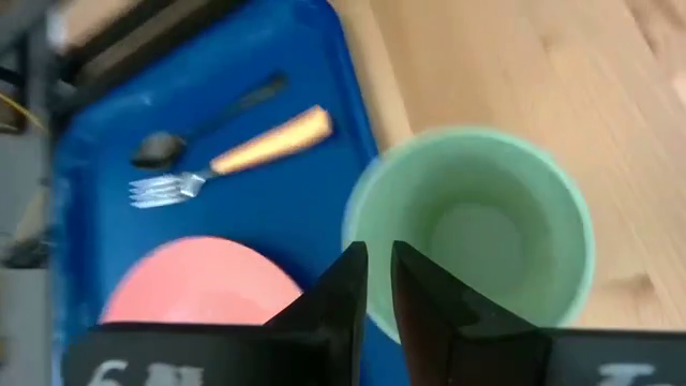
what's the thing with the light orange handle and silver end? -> a fork
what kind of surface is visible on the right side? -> light wood
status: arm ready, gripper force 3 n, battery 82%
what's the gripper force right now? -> the gripper force is 3 n.
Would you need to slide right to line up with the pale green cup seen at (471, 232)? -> yes
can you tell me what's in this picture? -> a gripper is over a pale green cup, next to a blue tray holding a fork, a dark spoon and a round pink dish, on a wooden surface.
